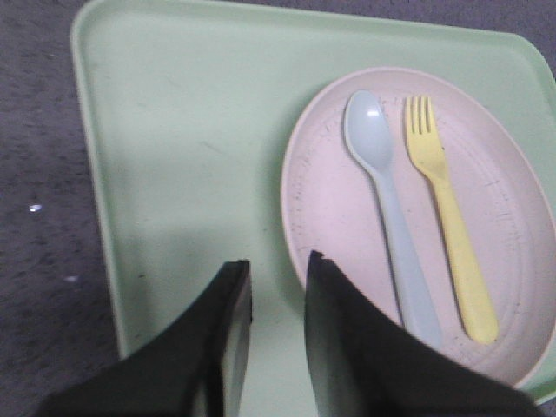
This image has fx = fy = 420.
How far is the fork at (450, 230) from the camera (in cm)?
26.6
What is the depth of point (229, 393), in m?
0.085
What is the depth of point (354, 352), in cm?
7.4
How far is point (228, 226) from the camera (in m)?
0.226
